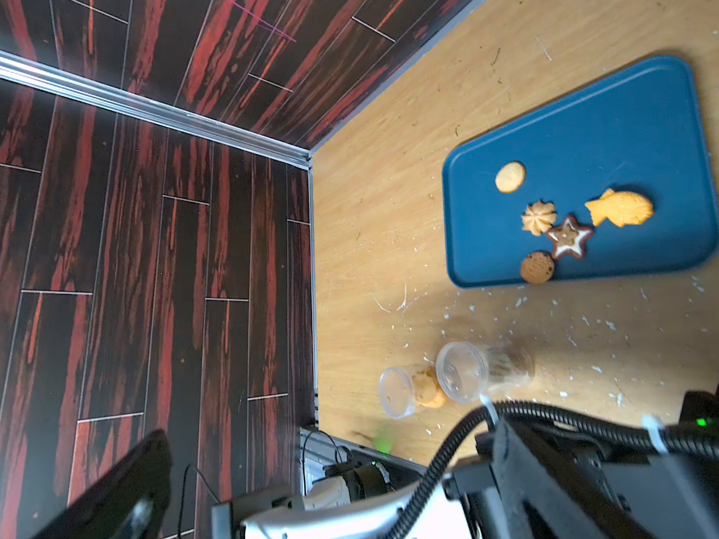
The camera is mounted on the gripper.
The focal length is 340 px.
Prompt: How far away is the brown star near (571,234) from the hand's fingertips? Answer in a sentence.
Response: The gap from the gripper tips to the brown star near (571,234) is around 434 millimeters.

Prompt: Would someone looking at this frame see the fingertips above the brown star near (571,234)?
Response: No.

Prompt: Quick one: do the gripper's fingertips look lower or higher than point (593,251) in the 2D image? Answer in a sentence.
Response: In the 2D image, the gripper's fingertips appear lower than point (593,251).

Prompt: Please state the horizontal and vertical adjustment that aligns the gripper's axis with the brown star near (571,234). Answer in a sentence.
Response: The alignment correction needed for the brown star near (571,234) in gripper coordinates is 286 millimeters to the right and 81 millimeters down.

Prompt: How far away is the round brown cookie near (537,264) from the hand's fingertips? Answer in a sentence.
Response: The gap from the gripper tips to the round brown cookie near (537,264) is around 439 millimeters.

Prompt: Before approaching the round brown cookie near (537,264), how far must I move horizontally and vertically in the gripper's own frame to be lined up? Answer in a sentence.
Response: The in-plane displacement from the gripper axis to the round brown cookie near (537,264) amounts to 263 millimeters to the right and 125 millimeters down.

